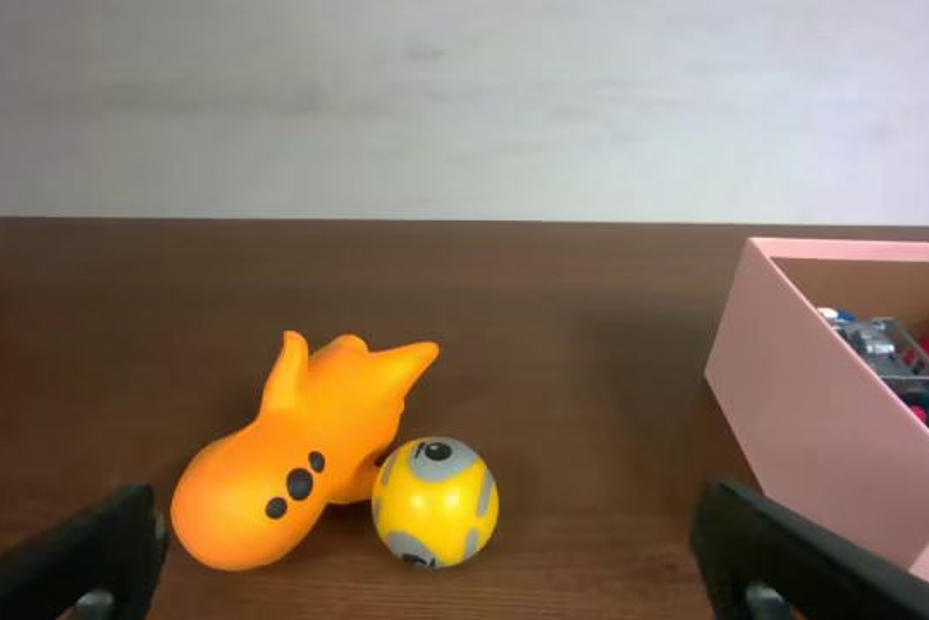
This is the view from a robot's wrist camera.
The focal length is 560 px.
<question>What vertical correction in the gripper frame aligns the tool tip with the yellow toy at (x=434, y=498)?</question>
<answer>It's 0.105m down.</answer>
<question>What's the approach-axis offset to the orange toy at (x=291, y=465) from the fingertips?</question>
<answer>0.119m in the pointing direction.</answer>
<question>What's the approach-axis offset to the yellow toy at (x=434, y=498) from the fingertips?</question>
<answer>0.109m in the pointing direction.</answer>
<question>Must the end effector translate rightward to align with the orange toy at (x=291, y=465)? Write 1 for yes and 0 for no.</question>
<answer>0</answer>
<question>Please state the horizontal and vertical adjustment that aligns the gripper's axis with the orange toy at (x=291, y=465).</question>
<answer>Move 0.061m left and 0.096m down.</answer>
